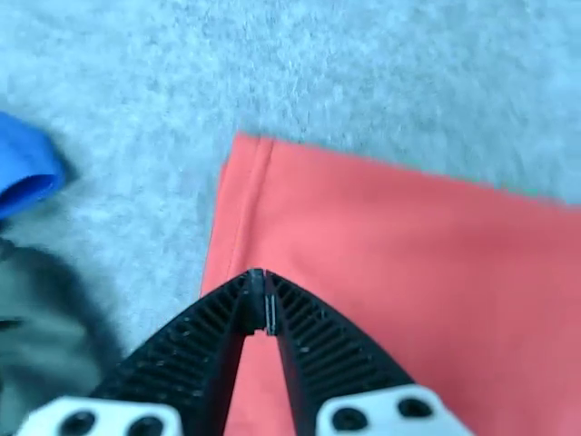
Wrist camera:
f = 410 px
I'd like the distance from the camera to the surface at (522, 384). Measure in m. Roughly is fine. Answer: 0.21 meters
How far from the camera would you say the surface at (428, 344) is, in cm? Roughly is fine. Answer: 21 centimeters
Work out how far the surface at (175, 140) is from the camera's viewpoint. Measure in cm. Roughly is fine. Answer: 20 centimeters
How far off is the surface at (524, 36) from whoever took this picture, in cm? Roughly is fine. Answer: 20 centimeters
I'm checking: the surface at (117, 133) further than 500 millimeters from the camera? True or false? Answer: false
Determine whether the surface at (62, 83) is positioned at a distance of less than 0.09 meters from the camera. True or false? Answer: false
